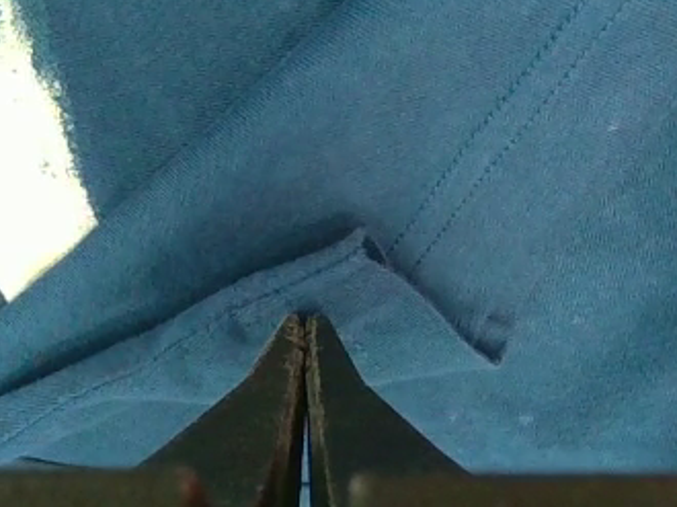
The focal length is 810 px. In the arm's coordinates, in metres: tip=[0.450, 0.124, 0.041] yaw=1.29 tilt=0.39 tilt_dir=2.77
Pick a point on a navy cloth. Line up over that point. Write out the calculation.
Navy cloth: at (396, 5)
Spot straight below the gripper: (303, 296)
Gap right in the picture ≈ 0.017 m
Gap up in the picture ≈ 0.056 m
Picture right, in the arm's axes = (cos(yaw), sin(yaw)) = (cos(1.29), sin(1.29)) = (0.277, 0.961)
Picture up, in the arm's axes = (-sin(yaw), cos(yaw)) = (-0.961, 0.277)
Move = gap right × picture right + gap up × picture up = 0.017 × (0.277, 0.961) + 0.056 × (-0.961, 0.277) = (-0.049, 0.032) m
Target = tip + move = (0.450, 0.124) + (-0.049, 0.032) = (0.401, 0.156) m
Distance to move = √((-0.049)² + 0.032²) = 0.059 m
Lined up to begin with (within 0.02 m)? 0.059 ≥ 0.02, so no
